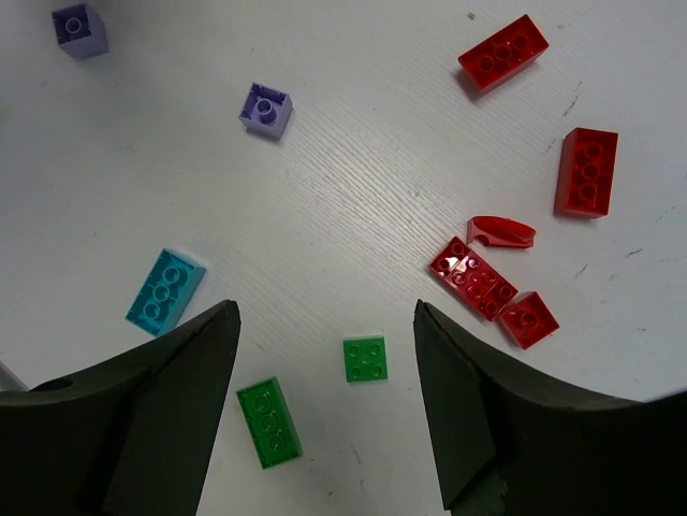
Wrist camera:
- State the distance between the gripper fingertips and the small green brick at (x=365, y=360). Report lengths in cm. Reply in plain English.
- Right now, the small green brick at (x=365, y=360) is 17.9 centimetres from the gripper tips.
